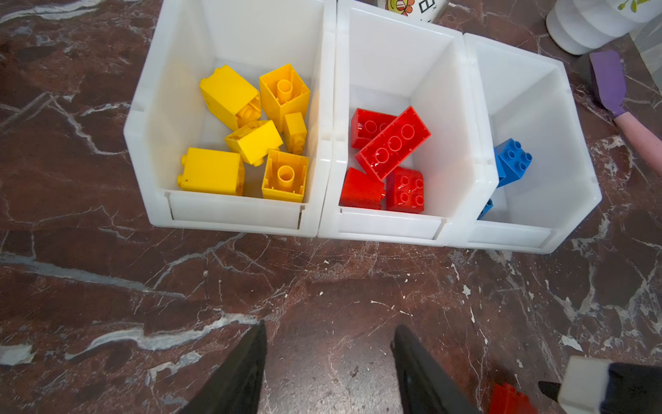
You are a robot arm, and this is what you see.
<question>If the robot pushed the blue plastic brick @ <515, 160> sideways toward the yellow brick @ <214, 173>, would it push to the right or left, as seen by the camera?</question>
<answer>left</answer>
<question>If a wiper moved rightward across the whole photo, which would it pass later, the blue plastic brick @ <515, 160> or the yellow brick @ <214, 173>?</question>
<answer>the blue plastic brick</answer>
